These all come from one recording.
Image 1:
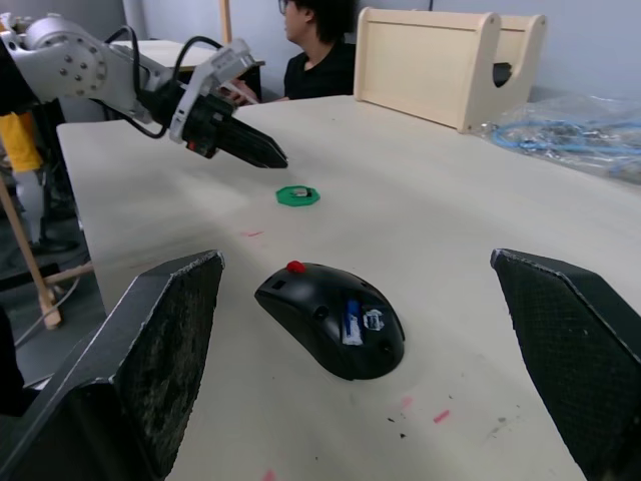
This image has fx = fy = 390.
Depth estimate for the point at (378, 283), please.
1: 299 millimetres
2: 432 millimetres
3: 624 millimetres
1: 299 millimetres
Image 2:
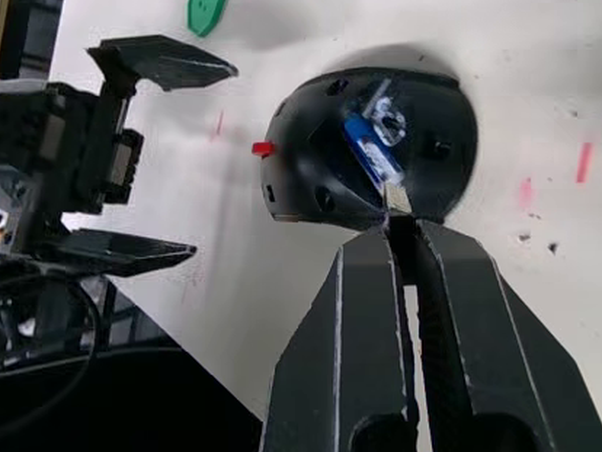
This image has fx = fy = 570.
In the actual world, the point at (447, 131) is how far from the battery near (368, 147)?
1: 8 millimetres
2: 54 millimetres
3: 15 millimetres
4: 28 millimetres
4: 28 millimetres
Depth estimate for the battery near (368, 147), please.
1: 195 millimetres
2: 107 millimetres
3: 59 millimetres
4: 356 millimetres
1: 195 millimetres
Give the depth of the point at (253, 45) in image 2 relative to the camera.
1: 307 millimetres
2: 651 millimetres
1: 307 millimetres
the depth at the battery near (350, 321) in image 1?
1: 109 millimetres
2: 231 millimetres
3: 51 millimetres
2: 231 millimetres
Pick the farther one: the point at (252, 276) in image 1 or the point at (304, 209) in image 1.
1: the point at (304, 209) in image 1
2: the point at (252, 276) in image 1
1: the point at (304, 209) in image 1
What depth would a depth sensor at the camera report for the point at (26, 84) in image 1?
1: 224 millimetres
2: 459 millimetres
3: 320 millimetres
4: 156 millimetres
3: 320 millimetres
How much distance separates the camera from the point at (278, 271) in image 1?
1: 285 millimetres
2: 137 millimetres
1: 285 millimetres
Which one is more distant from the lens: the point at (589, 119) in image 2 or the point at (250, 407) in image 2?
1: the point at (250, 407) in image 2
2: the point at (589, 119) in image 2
1: the point at (250, 407) in image 2
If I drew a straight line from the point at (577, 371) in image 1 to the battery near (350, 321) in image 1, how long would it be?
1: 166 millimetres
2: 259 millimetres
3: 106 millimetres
1: 166 millimetres
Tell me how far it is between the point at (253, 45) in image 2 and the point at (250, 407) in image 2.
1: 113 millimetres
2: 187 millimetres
2: 187 millimetres
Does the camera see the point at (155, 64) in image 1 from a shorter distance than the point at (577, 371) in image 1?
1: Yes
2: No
2: No
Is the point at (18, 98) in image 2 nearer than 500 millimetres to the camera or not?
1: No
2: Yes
2: Yes
